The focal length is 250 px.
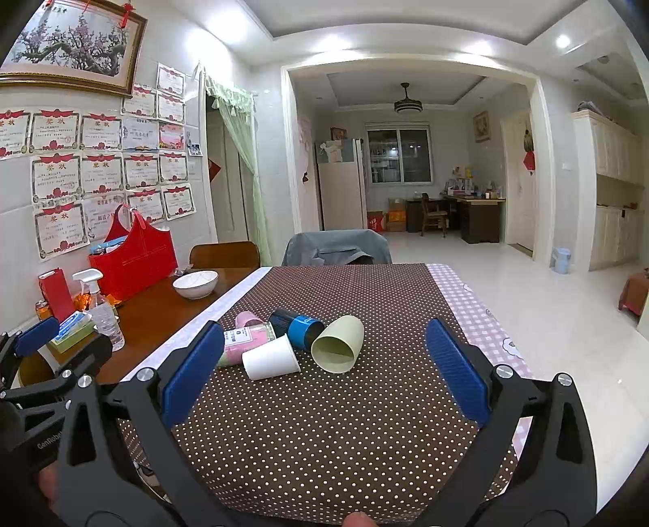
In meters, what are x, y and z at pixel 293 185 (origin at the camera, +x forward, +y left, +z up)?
(2.511, 0.335, 0.690)

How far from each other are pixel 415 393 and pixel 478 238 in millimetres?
4012

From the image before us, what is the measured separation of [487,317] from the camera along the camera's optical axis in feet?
1.571

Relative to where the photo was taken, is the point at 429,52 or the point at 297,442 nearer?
the point at 297,442

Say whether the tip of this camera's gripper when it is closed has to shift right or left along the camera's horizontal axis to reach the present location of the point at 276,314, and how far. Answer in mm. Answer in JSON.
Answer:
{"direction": "left", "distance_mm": 102}

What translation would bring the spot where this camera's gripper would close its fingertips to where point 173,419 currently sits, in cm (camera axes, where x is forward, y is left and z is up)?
(-7.1, 5.2, -2.0)

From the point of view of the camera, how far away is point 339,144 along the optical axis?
12.442 feet

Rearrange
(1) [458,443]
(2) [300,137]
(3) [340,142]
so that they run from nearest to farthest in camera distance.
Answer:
(1) [458,443]
(2) [300,137]
(3) [340,142]

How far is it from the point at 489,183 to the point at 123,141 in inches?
194.81

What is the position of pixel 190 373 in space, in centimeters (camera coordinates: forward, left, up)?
(7.5, 5.0, -4.5)

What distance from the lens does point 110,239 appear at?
82.6 centimetres

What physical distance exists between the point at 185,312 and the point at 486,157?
493.7 cm

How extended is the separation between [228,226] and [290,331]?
2328mm

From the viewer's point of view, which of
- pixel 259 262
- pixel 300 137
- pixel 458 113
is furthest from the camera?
pixel 458 113

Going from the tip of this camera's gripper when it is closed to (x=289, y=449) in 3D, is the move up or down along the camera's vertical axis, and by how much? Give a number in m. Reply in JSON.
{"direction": "down", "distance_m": 0.217}

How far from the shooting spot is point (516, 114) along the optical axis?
7.969 feet

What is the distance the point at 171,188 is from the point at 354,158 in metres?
3.111

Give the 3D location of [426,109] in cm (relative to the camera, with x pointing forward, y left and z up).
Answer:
(431.7, -210.1, 296.8)

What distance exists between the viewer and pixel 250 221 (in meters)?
2.584

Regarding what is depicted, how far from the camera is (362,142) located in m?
4.669

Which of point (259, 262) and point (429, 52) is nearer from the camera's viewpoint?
point (259, 262)

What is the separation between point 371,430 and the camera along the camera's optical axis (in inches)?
10.52

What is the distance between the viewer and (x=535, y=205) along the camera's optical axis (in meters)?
2.691

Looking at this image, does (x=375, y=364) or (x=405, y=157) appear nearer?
(x=375, y=364)

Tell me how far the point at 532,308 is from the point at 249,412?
227.1cm

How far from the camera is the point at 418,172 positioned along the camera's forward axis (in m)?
4.787

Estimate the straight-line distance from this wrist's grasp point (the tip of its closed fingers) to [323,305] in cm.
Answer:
53.3
